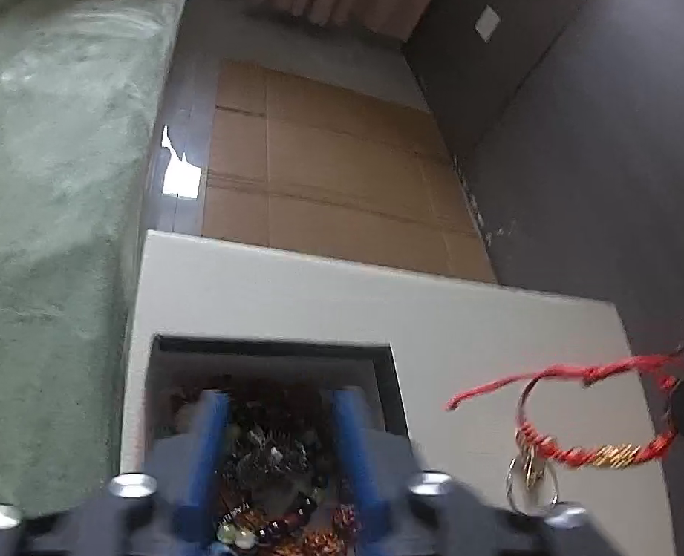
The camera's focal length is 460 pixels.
Query: Could you estimate how far the surface at (5, 477) is from the camera?
Result: 15.0cm.
Query: Could you estimate how far the white table at (506, 338) is from the camera?
Result: 32.9cm.
Query: Could you estimate how far the surface at (579, 49) is from the camera?
Result: 84.4cm.
Query: Could you estimate how far the surface at (286, 547) is from the camera?
Result: 15.9cm.
Query: Could you estimate how far the dark open box at (385, 370) is from the camera?
Result: 20.0cm.
Query: Could you estimate how far the surface at (646, 376) is from the camera?
Result: 66.6cm.
